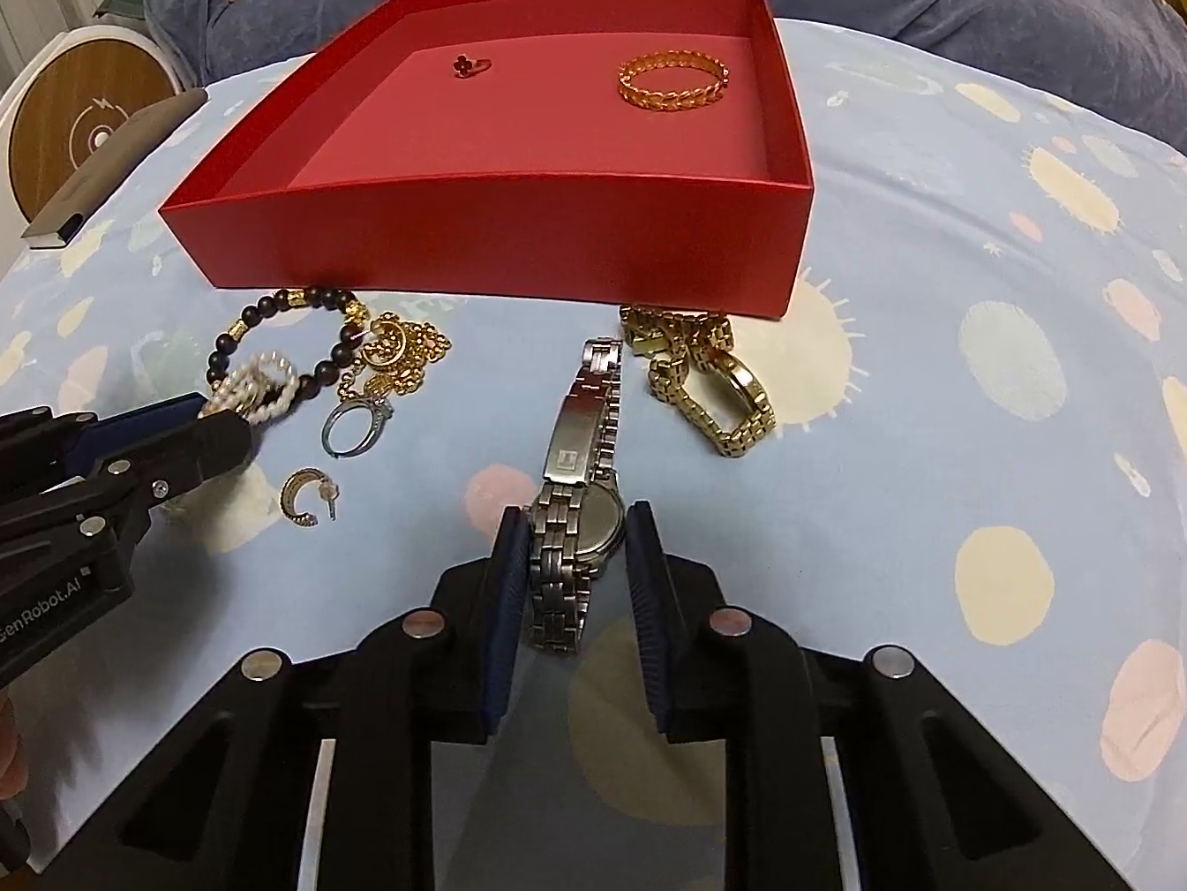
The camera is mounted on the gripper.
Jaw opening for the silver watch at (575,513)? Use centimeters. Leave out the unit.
2.0
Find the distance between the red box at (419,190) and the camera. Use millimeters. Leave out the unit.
144
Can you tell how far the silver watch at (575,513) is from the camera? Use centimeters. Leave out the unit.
12.2
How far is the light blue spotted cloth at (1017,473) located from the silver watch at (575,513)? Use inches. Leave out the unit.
5.1
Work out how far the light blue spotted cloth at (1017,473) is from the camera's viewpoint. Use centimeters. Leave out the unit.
11.8
